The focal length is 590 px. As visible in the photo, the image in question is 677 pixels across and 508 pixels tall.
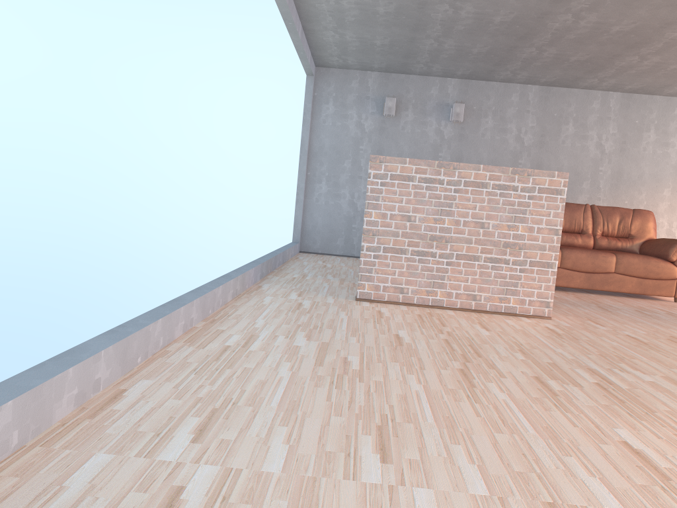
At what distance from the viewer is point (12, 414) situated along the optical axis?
55.8 inches

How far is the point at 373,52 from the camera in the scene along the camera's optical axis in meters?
6.78

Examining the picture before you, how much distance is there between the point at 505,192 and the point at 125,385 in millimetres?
3029

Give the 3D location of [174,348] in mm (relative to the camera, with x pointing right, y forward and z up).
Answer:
(-703, 2518, -407)

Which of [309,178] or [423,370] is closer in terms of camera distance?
[423,370]

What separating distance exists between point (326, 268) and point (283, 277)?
3.76ft

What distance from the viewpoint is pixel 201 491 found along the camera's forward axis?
4.38 ft

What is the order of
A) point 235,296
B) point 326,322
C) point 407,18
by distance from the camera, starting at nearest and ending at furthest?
point 326,322, point 235,296, point 407,18

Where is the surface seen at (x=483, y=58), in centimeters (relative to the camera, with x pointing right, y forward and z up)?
(163, 660, 220)

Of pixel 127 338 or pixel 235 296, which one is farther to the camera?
pixel 235 296

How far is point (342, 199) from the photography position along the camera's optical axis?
25.8 feet

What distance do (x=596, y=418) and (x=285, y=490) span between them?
128 centimetres

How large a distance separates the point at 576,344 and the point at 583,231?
146 inches

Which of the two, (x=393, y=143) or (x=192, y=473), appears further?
(x=393, y=143)

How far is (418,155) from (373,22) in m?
2.41

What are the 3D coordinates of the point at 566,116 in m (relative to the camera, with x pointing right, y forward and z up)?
(2.98, 7.66, 1.79)

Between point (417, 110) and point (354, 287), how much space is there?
363 cm

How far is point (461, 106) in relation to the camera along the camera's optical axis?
24.7 ft

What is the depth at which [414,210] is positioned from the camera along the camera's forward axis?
4.21 meters

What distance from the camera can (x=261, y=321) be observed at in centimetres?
324

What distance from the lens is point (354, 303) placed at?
4.12 m

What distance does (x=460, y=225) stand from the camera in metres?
4.20

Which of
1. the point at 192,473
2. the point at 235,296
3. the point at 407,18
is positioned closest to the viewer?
the point at 192,473
